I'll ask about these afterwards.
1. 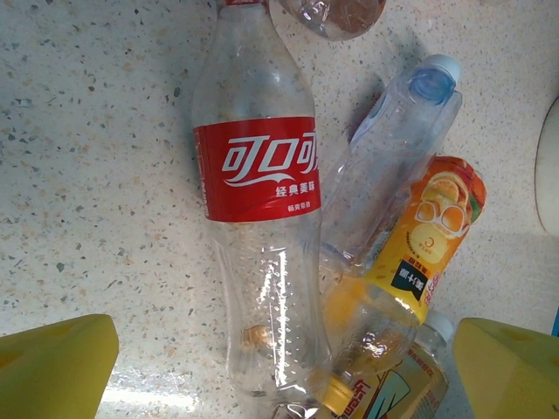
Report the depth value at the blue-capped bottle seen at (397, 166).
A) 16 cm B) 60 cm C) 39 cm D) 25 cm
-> D)
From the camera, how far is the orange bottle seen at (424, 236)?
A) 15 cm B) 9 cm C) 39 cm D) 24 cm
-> D)
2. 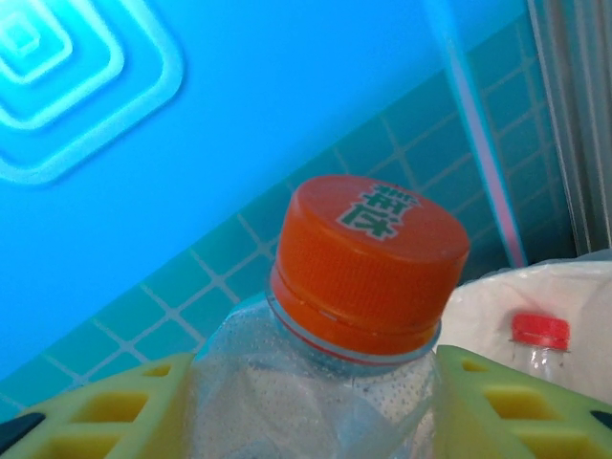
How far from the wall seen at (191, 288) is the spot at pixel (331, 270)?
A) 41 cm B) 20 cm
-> B)
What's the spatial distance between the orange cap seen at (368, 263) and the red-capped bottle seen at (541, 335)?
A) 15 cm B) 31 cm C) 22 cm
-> C)
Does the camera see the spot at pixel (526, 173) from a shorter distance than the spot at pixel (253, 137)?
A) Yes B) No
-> B)
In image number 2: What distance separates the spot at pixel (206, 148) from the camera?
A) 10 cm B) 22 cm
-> B)
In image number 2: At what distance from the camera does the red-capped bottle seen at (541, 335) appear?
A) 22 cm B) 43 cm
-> A)
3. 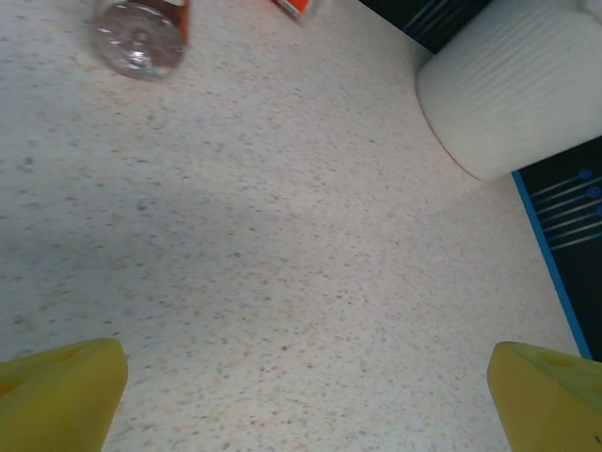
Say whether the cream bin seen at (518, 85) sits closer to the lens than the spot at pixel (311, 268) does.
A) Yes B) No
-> B)
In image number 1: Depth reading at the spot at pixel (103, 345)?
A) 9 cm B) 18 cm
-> A)
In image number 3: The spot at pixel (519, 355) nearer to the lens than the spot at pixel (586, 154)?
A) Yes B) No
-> A)
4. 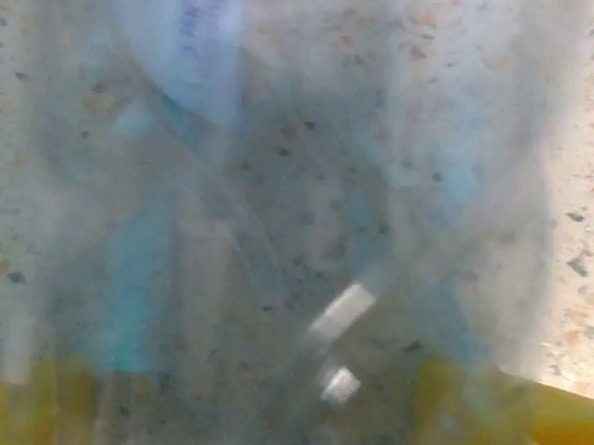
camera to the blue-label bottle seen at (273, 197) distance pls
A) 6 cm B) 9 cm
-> B)
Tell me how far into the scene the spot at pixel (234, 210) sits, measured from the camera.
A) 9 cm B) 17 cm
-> A)
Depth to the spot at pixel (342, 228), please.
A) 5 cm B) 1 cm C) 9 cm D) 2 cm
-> C)
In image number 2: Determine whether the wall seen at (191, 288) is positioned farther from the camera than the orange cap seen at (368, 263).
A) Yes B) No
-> A)
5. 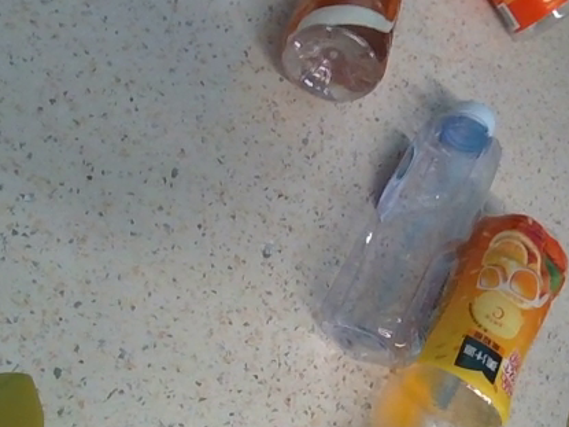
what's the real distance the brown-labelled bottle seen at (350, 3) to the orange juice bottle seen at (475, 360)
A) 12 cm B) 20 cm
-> B)
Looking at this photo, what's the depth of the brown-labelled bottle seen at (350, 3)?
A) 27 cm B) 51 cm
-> A)
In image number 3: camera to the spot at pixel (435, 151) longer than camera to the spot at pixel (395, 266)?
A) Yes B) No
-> A)
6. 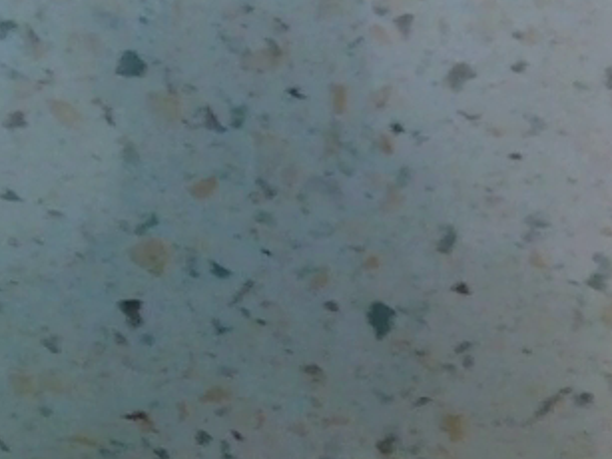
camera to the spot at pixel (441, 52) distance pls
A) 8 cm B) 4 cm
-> A)
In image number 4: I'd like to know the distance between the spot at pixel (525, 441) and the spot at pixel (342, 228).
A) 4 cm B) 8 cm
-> A)
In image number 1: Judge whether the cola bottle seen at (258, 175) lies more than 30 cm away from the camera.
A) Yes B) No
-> B)
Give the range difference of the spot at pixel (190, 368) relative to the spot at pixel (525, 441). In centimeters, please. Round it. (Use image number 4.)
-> 2 cm
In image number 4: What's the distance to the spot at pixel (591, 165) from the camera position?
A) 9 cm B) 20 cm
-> A)
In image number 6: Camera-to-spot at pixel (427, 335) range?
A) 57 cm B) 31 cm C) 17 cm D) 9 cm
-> D)
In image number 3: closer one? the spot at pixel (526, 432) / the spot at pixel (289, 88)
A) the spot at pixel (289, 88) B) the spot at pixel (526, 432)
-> B)
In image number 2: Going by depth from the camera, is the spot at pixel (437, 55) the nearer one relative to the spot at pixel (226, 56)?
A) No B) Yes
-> A)
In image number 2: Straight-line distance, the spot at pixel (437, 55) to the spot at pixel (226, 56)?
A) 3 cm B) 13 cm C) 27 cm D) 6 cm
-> B)
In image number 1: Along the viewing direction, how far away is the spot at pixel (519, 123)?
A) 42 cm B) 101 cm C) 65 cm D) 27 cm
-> A)
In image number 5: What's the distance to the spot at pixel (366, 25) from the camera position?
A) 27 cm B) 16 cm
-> A)
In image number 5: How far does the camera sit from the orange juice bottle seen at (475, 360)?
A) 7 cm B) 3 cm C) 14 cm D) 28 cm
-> D)
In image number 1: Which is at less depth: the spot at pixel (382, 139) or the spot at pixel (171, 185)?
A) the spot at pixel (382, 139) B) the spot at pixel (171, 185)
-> B)
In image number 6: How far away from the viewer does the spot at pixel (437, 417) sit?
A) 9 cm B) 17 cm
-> A)
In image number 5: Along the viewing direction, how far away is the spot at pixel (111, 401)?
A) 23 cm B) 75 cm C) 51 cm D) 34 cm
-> A)
